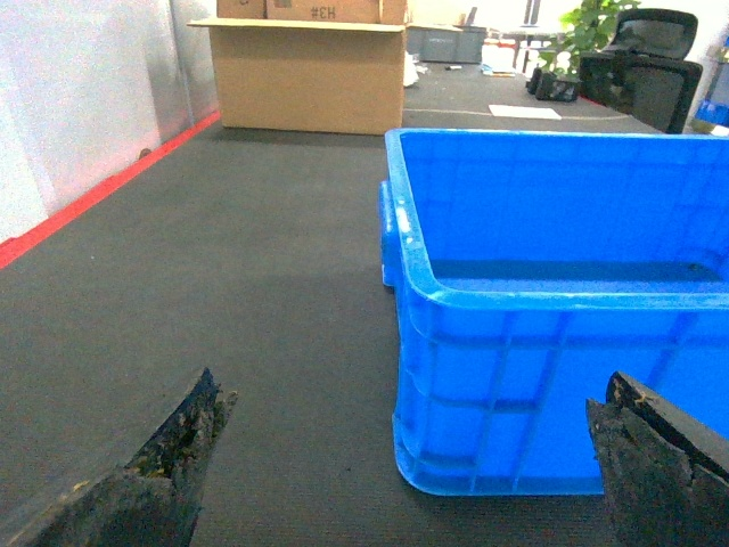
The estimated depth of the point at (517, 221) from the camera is 22.1 in.
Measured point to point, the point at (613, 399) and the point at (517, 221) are 19.3 in apart.
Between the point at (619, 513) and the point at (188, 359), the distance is 16.4 in.
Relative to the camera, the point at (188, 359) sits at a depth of 17.3 in.
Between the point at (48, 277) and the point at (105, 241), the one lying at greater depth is the point at (105, 241).
